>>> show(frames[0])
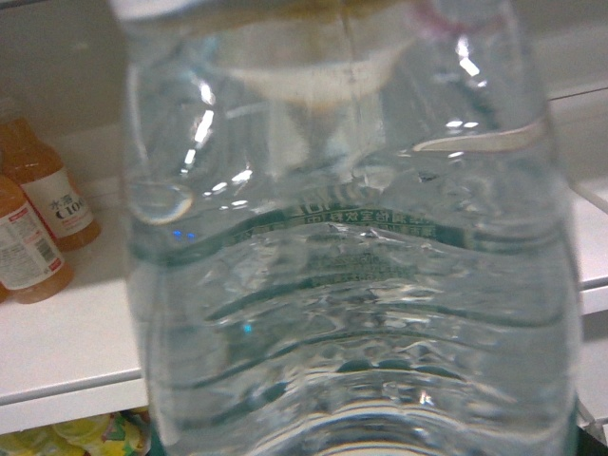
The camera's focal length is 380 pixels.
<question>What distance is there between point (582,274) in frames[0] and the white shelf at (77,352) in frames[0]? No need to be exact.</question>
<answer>467 millimetres</answer>
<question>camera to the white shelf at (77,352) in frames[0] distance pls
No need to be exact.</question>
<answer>355 millimetres</answer>
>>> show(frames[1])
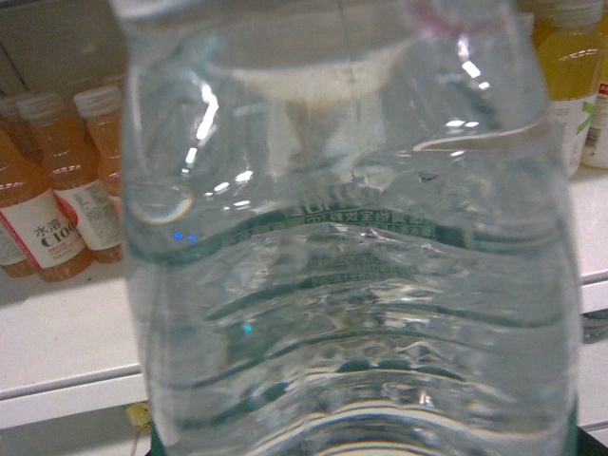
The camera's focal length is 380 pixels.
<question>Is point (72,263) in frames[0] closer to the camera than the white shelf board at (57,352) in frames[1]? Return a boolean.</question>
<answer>False</answer>
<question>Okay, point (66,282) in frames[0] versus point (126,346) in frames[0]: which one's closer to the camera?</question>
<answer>Point (126,346) in frames[0]</answer>
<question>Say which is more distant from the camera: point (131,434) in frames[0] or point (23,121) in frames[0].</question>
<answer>Point (131,434) in frames[0]</answer>
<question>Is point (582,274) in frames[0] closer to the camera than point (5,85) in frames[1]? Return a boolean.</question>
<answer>True</answer>
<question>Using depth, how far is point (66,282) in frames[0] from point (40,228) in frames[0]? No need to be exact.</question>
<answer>70 millimetres</answer>
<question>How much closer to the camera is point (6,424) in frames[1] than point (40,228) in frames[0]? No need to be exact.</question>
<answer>80 millimetres</answer>
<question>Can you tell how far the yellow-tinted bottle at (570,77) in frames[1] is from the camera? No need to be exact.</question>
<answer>378 millimetres</answer>
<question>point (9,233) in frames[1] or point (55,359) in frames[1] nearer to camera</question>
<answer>Point (55,359) in frames[1]</answer>
